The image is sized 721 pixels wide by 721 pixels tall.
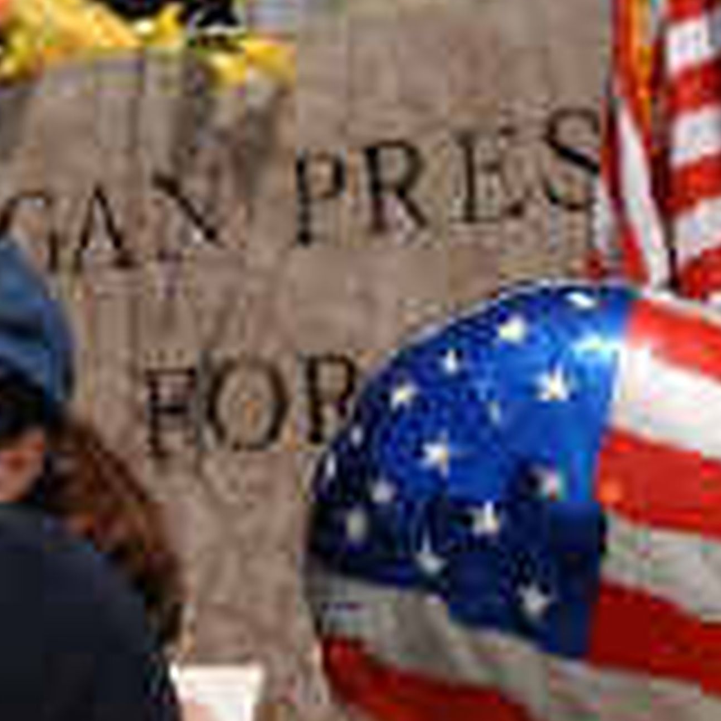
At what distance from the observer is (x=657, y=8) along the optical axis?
794 centimetres

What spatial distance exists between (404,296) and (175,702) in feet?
19.3

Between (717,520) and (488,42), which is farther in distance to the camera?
(488,42)

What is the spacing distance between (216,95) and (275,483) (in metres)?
0.86

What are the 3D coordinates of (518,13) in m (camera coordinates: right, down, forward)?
(0.32, -0.71, 8.38)

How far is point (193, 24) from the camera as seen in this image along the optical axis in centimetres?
942

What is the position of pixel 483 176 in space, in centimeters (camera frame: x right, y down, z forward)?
(25, -38, 845)

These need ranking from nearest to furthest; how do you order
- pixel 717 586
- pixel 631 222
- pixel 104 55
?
pixel 717 586
pixel 631 222
pixel 104 55

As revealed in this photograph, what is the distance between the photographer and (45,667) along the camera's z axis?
92.6 inches

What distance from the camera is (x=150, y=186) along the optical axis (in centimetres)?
903

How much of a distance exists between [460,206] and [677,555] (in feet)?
15.4

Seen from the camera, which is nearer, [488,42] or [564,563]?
[564,563]

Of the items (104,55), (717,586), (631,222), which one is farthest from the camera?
(104,55)

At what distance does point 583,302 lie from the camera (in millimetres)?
4205

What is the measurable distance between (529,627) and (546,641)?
0.09 ft

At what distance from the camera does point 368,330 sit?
28.4 ft

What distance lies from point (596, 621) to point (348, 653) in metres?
0.43

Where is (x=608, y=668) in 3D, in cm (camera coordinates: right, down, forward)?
(24, 29, 388)

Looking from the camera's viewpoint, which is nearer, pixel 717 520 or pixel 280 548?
pixel 717 520

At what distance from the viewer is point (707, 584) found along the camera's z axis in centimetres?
385

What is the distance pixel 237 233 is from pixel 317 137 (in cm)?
30

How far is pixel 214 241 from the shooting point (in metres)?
8.92

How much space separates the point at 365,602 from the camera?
413cm
